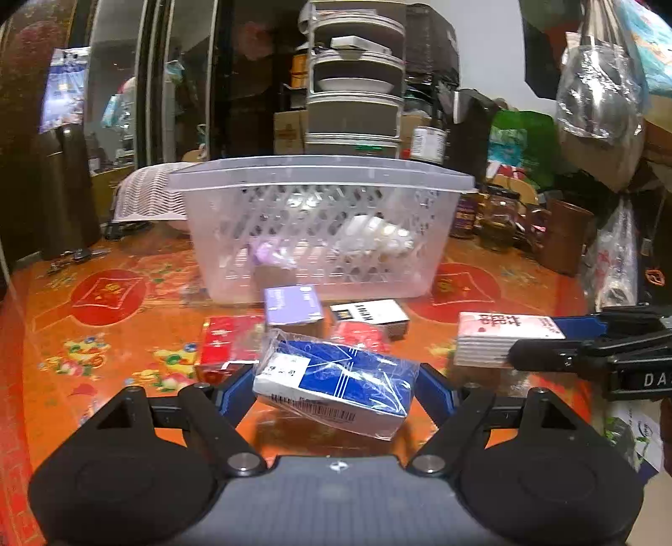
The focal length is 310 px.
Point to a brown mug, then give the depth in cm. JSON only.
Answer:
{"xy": [565, 235], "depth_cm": 39.4}

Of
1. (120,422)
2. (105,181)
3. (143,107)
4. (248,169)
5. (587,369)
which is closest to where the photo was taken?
(120,422)

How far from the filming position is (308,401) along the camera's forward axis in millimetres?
130

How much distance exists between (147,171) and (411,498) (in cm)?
51.9

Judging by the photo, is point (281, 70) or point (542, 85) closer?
point (542, 85)

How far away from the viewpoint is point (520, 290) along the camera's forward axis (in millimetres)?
358

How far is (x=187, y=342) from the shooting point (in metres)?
0.246

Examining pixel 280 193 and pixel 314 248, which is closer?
pixel 280 193

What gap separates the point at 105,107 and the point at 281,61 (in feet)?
5.531

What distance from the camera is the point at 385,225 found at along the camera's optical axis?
26.9 centimetres

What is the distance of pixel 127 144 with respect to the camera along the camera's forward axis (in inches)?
56.55

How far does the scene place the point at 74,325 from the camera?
9.82 inches

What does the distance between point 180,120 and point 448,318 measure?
2559 millimetres

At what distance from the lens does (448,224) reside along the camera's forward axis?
0.282 metres

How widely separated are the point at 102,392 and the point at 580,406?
37.2 cm

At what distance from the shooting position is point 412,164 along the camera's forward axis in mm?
392

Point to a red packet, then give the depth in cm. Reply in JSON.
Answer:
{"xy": [227, 342], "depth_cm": 20.2}

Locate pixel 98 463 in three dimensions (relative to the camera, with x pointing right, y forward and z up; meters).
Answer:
(-0.052, 0.046, -0.037)

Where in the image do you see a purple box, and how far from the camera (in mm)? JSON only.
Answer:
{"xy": [292, 309], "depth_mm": 217}

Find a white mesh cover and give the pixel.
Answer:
(147,193)

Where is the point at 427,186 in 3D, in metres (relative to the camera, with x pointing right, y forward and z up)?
(0.076, 0.241, 0.092)

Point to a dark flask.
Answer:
(63,189)

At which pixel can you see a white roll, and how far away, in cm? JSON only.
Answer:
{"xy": [374, 240], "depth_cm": 27.6}
